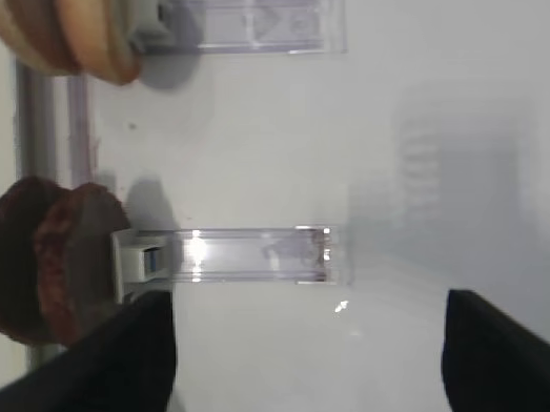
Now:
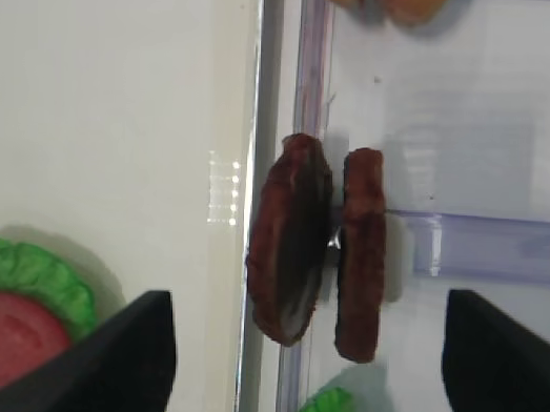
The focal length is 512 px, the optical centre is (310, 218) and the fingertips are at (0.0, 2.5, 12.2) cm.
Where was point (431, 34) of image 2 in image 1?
[171, 86]
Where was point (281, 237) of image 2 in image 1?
out of view
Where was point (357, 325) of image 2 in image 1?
[55, 319]
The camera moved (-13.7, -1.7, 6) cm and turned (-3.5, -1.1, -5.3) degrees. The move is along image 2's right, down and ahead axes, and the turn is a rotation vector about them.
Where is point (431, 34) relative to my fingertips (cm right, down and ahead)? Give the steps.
Match in image 1: (171, 86)
Lens distortion: small
With the camera's turn undone = (171, 86) rotated by (3.5, 1.1, 5.3) degrees = (193, 41)
Parallax in x = 193 − 431 = -238 px
Pixels from centre = 193 − 310 = -117 px
Depth = (focal length × move right − pixels from centre × move ahead) / parallax = (512 × (-13.7) − (-117) × 6) / (-238) = (-7014.4 − (-702)) / (-238) = -6312.4 / (-238) = 26.5 cm
Right of the camera = (x − centre x) × depth / focal length = (431 − 310) × 26.5 / 512 = 6.3 cm
Down from the camera = (y − centre y) × depth / focal length = (34 − 218) × 26.5 / 512 = -9.5 cm
Offset = (right, down, depth) − fingertips = (6.3, -9.5, 26.5) − (0.0, 2.5, 12.2) = (6.3, -12.0, 14.3) cm
Between the fingers? no
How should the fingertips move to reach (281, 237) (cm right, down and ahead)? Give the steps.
Match in image 1: out of view, so can't triangulate
Depth ≈ 18.5 cm
Right of the camera = (x − centre x) × depth / focal length = (281 − 310) × 18.5 / 512 = -1.0 cm
Down from the camera = (y − centre y) × depth / focal length = (237 − 218) × 18.5 / 512 = 0.7 cm
Offset = (right, down, depth) − fingertips = (-1.0, 0.7, 18.5) − (0.0, 2.5, 12.2) = (-1.0, -1.8, 6.3) cm
Between the fingers? no
